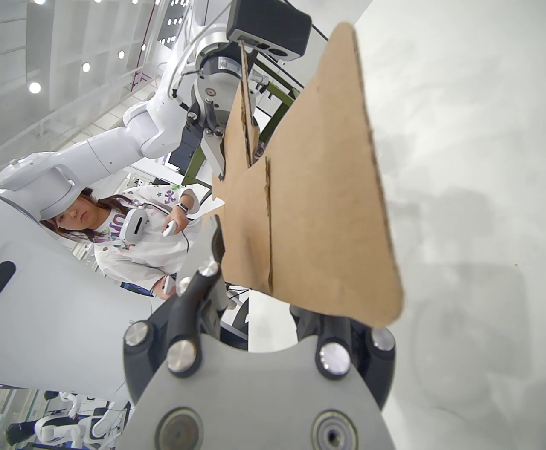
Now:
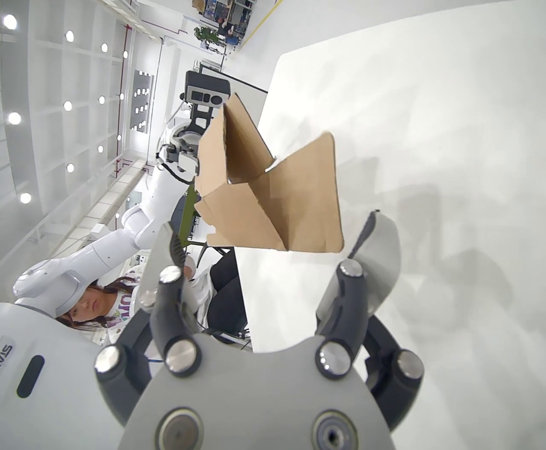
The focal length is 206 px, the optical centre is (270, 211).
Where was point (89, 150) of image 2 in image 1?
[109, 52]
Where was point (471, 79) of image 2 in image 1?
out of view
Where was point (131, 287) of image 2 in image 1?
[127, 208]
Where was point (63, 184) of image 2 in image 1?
[76, 83]
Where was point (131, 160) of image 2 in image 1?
[150, 77]
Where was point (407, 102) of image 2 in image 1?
out of view
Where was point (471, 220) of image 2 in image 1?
out of view
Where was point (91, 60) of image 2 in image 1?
out of view
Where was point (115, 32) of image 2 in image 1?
out of view
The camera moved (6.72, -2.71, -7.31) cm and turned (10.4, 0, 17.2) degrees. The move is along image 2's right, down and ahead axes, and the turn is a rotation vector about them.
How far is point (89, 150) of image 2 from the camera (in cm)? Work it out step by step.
In image 1: (109, 52)
Lens distortion: too large to triangulate
Depth by eye: about 511.1 cm
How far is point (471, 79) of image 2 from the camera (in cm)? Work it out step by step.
In image 1: out of view, so can't triangulate
Depth by eye: about 14.1 cm
